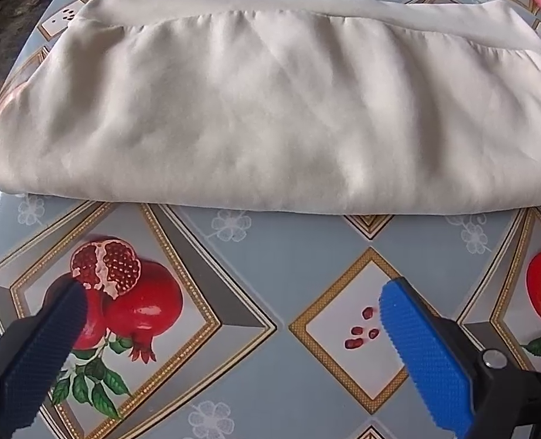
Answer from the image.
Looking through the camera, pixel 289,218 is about 0.21 m away.
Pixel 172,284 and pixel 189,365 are 0.05 m apart.
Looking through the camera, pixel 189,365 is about 0.17 m away.
